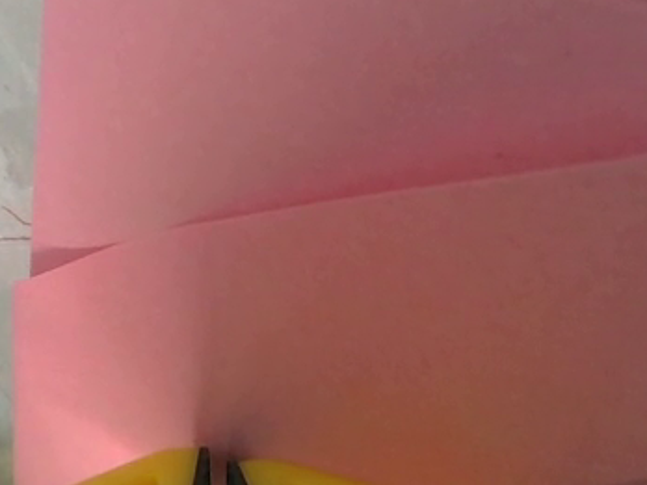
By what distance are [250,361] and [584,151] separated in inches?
1.68

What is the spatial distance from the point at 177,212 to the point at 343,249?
2.0cm

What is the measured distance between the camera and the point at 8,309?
0.341ft

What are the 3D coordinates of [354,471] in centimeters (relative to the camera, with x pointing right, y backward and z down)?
(0.3, -8.0, 2.4)

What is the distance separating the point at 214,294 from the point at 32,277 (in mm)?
33

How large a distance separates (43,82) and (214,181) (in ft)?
0.08

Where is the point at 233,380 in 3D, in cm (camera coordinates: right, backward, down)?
(-1.0, -8.4, 1.6)

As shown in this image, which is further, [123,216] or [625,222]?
[123,216]

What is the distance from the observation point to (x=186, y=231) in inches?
3.02

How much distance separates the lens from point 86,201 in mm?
83

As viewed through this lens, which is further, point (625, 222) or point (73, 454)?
point (73, 454)

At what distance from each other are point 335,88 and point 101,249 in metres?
0.04

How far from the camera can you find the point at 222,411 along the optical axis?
0.09 m

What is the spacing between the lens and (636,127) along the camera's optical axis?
0.167ft

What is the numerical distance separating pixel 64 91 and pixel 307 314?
3.6 cm

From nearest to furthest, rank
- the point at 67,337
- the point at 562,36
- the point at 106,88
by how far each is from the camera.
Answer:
the point at 562,36, the point at 106,88, the point at 67,337

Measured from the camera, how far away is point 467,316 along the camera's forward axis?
6.4cm

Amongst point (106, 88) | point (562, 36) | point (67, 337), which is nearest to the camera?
point (562, 36)

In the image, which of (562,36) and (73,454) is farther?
(73,454)

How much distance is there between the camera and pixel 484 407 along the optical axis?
6.8cm

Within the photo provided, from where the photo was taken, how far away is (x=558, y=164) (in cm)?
5.5

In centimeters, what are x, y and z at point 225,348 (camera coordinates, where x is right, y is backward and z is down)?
(-1.1, -8.2, 1.2)

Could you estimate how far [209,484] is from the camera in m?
0.09
